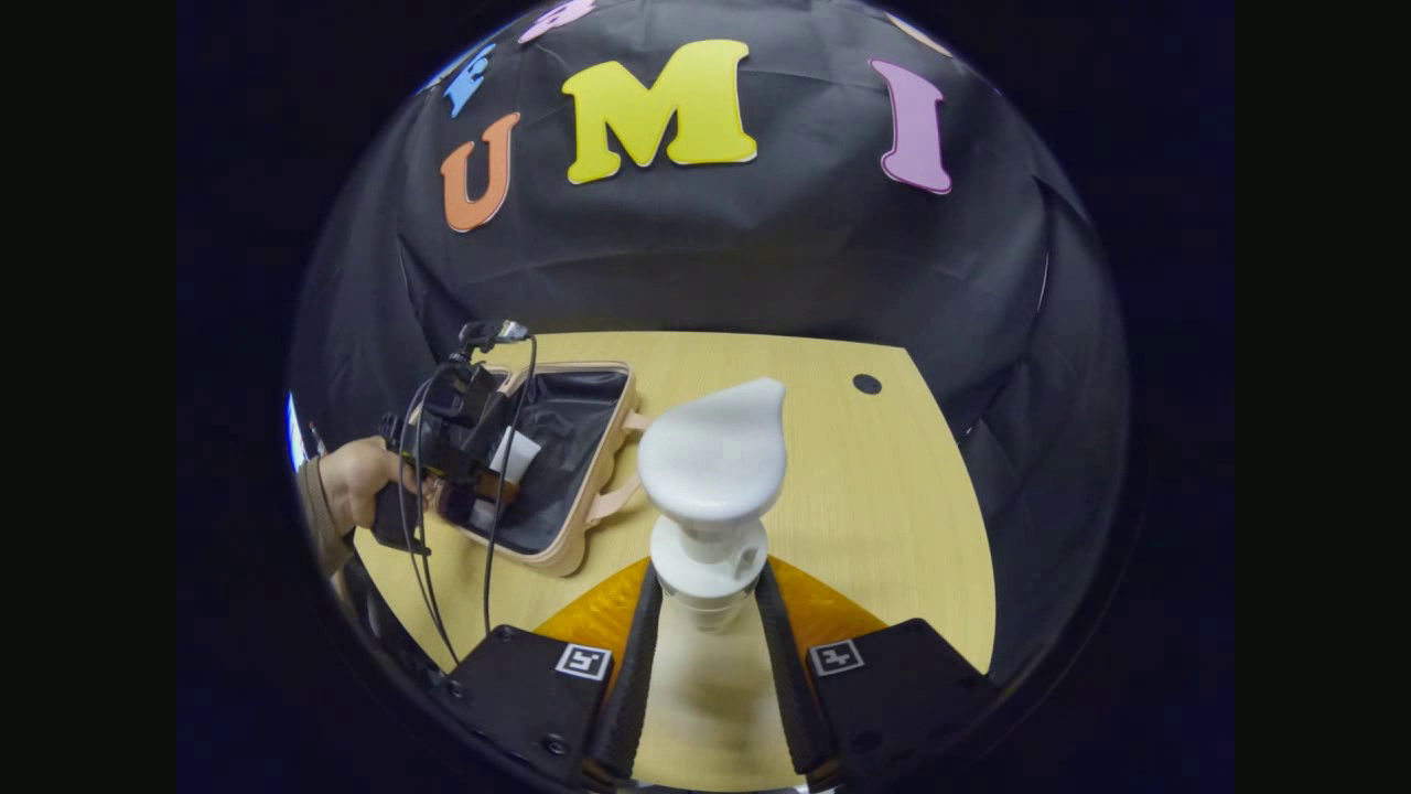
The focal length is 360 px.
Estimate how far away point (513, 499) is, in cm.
41.9
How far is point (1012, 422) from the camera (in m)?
0.751
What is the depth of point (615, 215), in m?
0.577
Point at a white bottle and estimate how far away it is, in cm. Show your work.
Pixel: (712, 461)
Opposite edges: (654, 505), (772, 503)
Size in pixels = √((772 - 654)² + (505 - 503)²) = 118 px
True size ≈ 2.7 cm
Depth = focal length × true size / size in pixels = 360 × 2.7 / 118 = 8.2 cm
